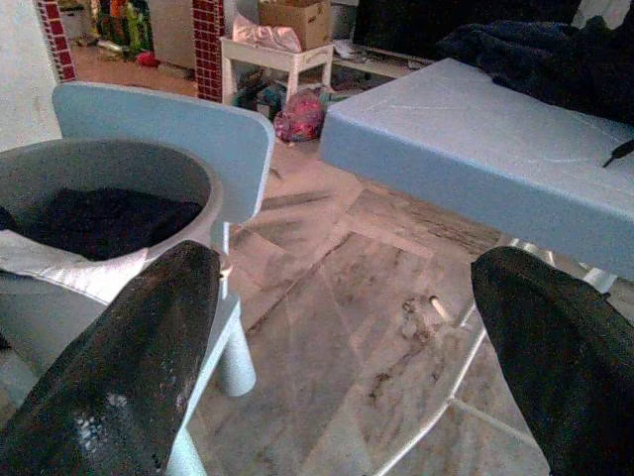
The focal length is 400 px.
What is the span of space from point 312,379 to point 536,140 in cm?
78.2

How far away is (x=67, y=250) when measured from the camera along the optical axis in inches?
18.78

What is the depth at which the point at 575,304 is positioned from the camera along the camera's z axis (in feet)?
0.231

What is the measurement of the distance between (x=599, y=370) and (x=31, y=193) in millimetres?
667

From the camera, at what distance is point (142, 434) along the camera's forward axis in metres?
0.064

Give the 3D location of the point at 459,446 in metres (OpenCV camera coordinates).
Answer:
(0.306, 0.462, 0.866)

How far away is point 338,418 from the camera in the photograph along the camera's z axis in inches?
35.07

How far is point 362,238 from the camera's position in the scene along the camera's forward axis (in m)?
1.435

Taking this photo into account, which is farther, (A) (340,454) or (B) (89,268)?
(A) (340,454)

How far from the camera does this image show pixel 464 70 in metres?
0.533

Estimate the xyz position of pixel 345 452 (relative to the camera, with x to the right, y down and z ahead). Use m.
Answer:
(0.059, 0.458, 0.836)

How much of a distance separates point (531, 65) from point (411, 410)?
2.476ft

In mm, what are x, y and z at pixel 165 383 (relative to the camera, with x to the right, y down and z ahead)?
(-27, 27, 71)

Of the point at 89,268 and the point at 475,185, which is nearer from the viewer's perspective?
the point at 475,185

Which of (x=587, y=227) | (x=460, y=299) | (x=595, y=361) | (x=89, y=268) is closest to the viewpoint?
(x=595, y=361)

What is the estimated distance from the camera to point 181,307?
0.256 ft

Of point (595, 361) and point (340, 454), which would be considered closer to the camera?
point (595, 361)

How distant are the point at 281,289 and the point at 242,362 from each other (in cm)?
36.9

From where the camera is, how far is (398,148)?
11.43 inches

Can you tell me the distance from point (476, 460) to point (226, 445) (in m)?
0.524

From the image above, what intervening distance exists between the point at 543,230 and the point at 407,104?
164 millimetres

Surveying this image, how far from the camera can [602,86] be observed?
400 millimetres

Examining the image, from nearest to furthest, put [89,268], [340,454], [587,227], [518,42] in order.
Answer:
[587,227] → [89,268] → [518,42] → [340,454]
